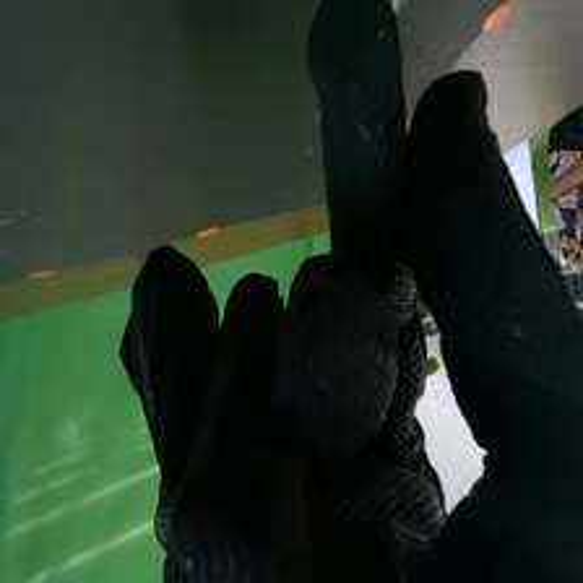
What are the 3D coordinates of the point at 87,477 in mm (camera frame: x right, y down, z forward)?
(-798, 408, 1123)

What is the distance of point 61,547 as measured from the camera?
3.566 ft

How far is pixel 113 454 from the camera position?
3.778 feet

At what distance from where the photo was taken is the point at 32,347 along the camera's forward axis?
1083 mm

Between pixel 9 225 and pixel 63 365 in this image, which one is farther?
pixel 63 365

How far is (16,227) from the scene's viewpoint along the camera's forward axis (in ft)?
0.625

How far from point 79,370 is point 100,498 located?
291mm

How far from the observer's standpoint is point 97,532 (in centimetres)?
112.9

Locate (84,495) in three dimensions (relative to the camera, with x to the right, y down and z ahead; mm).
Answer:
(-805, 446, 1118)

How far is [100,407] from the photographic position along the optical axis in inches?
44.99

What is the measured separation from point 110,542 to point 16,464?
0.356 metres

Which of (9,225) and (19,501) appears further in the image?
(19,501)

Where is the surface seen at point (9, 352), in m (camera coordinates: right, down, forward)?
(-1.034, 0.129, 1.059)

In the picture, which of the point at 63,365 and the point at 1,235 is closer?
the point at 1,235

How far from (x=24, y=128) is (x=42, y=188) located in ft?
0.148

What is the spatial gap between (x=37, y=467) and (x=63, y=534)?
171 millimetres

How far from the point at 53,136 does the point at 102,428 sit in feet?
4.071

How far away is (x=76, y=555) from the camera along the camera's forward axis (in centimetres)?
110.4

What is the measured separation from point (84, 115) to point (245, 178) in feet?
0.379

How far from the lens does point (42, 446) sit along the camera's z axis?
3.542 feet

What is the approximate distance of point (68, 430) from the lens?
1109mm
